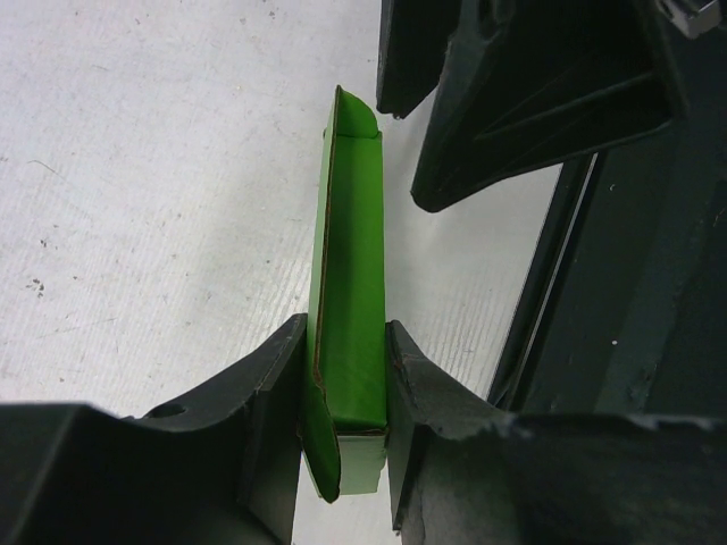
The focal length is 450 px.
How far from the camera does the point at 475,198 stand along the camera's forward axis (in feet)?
0.830

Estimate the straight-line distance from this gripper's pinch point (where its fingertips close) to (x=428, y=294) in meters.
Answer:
0.110

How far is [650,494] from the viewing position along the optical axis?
29mm

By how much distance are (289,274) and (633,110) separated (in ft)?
0.600

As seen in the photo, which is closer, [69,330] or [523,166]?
[523,166]

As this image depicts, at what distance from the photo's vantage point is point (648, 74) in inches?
4.43

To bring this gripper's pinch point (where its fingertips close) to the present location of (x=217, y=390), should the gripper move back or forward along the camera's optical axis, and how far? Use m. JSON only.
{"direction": "back", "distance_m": 0.064}

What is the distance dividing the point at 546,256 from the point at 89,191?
26.8 cm

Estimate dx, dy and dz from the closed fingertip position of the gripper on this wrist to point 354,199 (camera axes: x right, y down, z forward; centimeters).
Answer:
(0.3, -4.6, 1.4)

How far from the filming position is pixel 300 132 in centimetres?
25.9

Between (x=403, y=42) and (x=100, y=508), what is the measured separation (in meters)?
0.165

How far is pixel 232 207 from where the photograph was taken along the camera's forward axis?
258 mm

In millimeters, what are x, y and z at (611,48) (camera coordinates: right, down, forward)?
(64, -59, 113)

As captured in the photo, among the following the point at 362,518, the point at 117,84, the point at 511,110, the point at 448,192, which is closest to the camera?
the point at 511,110

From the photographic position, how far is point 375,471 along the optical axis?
0.469ft

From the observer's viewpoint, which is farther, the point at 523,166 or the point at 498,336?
the point at 498,336

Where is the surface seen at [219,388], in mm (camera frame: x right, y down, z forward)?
(-27, 21, 86)

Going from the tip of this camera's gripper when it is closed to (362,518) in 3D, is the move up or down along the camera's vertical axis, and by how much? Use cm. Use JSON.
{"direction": "down", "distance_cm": 11.5}

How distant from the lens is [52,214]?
0.261 metres

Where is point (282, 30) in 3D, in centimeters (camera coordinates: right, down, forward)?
(-4.7, -14.8, 26.4)

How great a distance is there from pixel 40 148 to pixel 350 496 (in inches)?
10.71

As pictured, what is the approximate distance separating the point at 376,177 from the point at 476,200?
0.100 metres

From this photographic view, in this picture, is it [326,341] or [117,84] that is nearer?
[326,341]

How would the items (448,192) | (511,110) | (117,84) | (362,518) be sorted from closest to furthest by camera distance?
1. (511,110)
2. (448,192)
3. (362,518)
4. (117,84)

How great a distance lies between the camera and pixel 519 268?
250mm

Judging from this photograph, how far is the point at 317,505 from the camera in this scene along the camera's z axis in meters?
0.244

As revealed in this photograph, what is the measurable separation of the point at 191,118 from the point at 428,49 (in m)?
0.158
